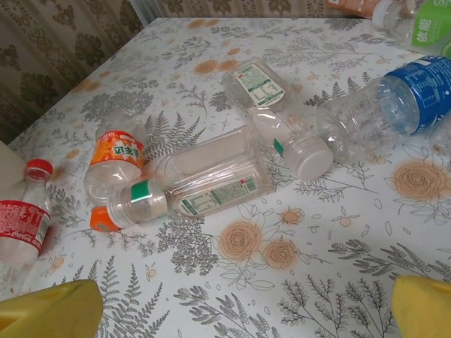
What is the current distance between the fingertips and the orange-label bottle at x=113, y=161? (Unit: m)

roughly 0.281 metres

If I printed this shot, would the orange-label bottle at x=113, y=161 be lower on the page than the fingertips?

no

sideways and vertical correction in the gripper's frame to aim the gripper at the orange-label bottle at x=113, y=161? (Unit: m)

left 0.143 metres, then down 0.047 metres

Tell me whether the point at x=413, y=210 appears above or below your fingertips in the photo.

above

